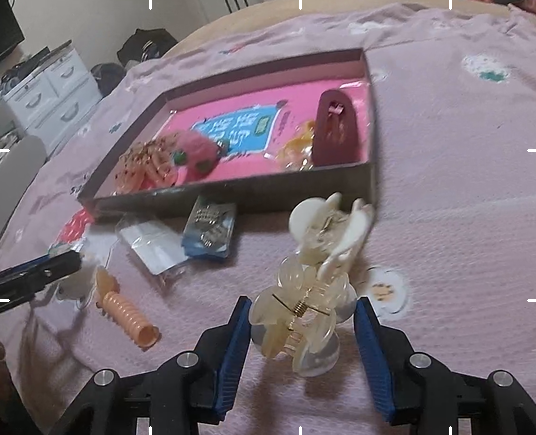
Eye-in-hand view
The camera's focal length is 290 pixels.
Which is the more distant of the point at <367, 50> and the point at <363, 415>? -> The point at <367, 50> is further away.
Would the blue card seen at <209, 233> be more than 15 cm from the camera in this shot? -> yes
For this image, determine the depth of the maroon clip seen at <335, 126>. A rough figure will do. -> 22 cm or so.
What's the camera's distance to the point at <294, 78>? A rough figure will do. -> It's 34 cm away.
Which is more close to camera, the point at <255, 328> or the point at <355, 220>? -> The point at <255, 328>.
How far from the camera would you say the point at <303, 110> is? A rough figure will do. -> It's 29 cm away.
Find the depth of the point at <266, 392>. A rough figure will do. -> Approximately 13 cm.
